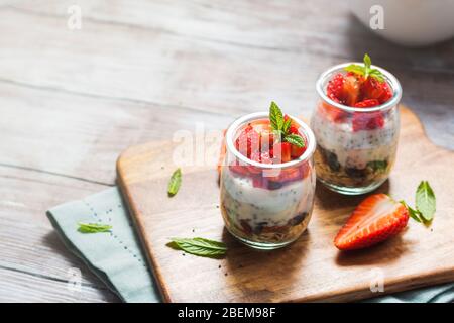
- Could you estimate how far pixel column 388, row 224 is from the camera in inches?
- It's 27.4 in away.
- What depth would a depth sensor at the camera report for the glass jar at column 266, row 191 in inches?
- Depth: 26.1 in.
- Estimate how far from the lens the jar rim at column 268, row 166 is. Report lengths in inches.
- Its depth is about 25.8 in.
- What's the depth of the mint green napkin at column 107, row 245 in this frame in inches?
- Maybe 28.4 in.
